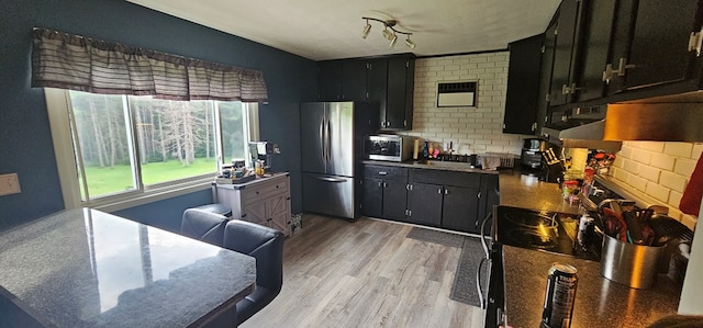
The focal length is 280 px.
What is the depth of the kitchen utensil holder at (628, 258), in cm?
100.0
